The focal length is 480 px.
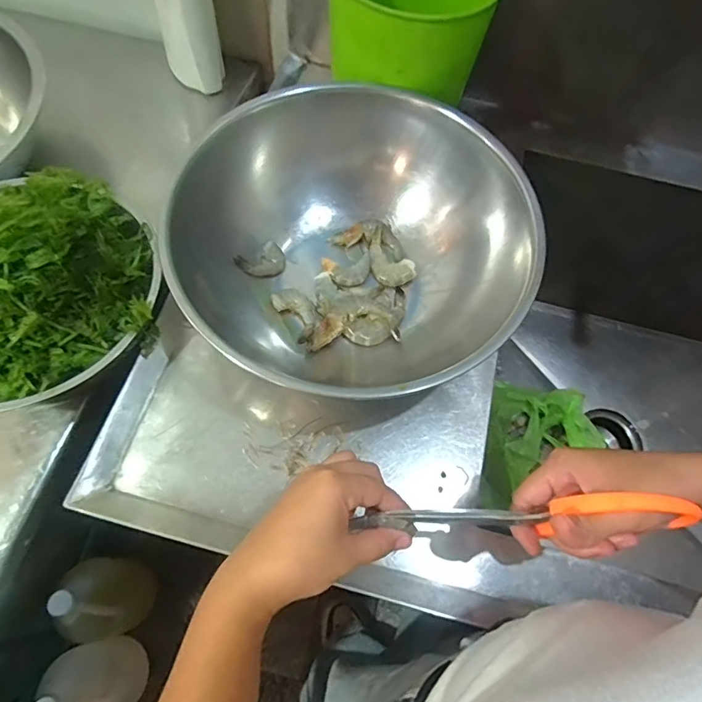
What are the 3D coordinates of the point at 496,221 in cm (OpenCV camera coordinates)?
(13.4, -11.9, 44.1)

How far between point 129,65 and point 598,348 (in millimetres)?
865

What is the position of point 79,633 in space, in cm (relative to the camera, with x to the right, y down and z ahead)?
(-52.1, 54.2, 92.3)

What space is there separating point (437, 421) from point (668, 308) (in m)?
0.64

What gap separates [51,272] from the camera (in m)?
0.39

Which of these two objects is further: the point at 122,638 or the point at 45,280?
the point at 122,638

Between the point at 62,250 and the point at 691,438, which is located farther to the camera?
the point at 691,438

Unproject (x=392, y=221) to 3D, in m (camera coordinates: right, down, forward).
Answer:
(0.045, -0.141, 0.524)

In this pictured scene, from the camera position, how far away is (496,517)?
30.4cm

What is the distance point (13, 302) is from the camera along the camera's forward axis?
39.1 cm

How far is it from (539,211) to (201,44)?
48.8cm

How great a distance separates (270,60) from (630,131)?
512 millimetres

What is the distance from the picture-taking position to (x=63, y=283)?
15.71 inches

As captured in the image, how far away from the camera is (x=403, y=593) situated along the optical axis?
0.38 metres

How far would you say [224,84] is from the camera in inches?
27.49

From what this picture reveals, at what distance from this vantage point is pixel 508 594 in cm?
38.6

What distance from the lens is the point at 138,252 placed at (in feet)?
1.49

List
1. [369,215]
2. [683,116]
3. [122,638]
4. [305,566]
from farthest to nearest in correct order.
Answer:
[122,638]
[683,116]
[369,215]
[305,566]

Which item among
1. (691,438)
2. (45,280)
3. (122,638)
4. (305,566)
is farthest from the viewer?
(122,638)

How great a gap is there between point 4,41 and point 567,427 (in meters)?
0.86

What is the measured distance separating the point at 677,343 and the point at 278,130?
0.81 m

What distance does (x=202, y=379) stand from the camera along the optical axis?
44.2 centimetres

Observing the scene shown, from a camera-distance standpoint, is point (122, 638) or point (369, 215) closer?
point (369, 215)
